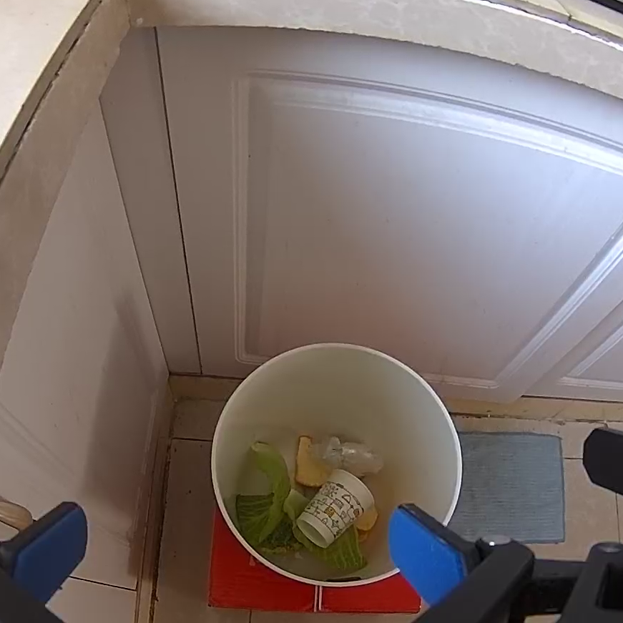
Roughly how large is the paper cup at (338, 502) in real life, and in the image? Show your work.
Physical size ≈ 9.7 cm
Edge pixels: (305, 536), (361, 481)
Apparent size = √((361 − 305)² + (536 − 481)²) = 78 px
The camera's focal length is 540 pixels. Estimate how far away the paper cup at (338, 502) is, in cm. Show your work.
Depth = focal length × physical size ÷ apparent size = 540 × 9.7 ÷ 78 = 67.2 cm
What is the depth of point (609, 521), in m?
0.92
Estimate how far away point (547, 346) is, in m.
0.72
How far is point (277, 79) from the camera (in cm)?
38.4
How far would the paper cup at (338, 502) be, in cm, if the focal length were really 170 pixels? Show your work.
Depth = focal length × physical size ÷ apparent size = 170 × 9.7 ÷ 78 = 21.1 cm
